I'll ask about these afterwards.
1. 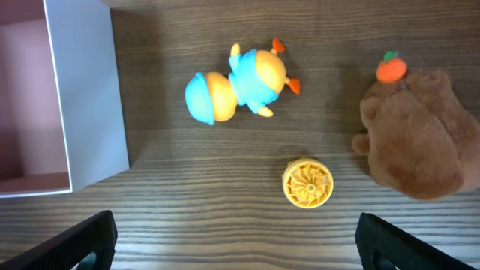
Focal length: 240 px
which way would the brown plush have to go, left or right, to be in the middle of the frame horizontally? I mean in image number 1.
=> left
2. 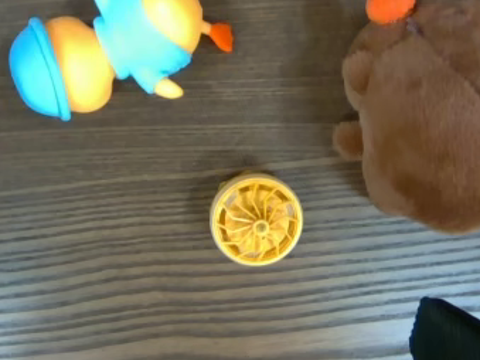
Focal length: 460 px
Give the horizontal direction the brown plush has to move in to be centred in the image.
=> left
